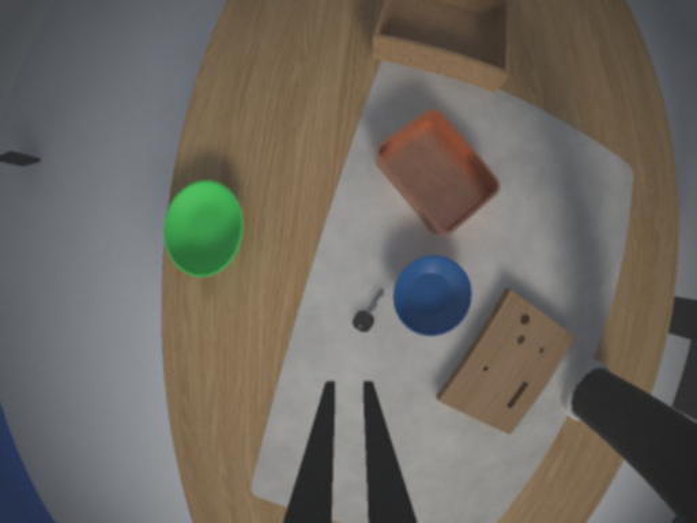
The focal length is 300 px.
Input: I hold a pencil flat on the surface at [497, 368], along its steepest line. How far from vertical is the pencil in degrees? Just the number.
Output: 90
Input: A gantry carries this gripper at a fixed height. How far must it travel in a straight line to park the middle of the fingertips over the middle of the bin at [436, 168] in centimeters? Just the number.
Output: 17
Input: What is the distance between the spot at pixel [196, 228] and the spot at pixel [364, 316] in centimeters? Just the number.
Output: 23
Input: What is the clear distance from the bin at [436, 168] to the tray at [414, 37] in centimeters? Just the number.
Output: 7
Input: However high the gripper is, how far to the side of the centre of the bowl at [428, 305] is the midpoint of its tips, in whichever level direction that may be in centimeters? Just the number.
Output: 8
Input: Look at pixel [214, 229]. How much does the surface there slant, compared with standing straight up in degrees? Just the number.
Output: 90
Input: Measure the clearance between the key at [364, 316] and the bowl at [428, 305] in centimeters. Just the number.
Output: 2
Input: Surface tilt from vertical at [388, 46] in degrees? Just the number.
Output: 1
